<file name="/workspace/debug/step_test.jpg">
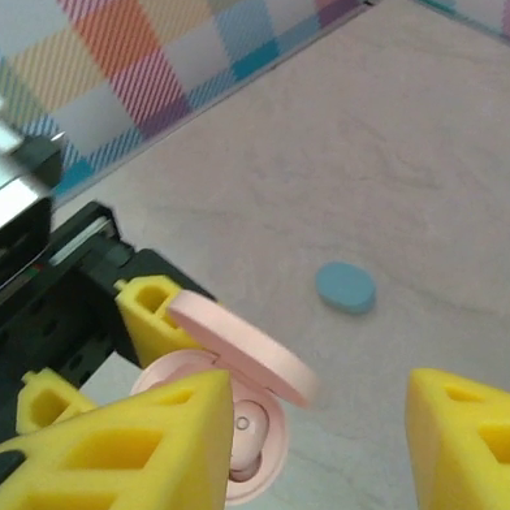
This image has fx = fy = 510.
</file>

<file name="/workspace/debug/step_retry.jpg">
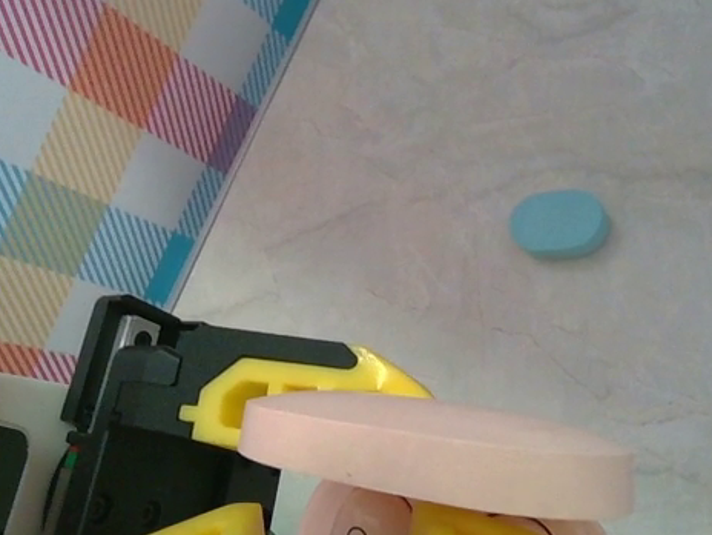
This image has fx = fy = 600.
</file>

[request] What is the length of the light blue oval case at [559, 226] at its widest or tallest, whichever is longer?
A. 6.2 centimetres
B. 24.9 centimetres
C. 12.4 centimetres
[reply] A
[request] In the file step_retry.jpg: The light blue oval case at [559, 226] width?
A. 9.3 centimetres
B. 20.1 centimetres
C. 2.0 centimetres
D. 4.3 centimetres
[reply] D
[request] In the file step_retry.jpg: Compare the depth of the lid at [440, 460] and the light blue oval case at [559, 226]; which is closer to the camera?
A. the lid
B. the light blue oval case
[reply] A
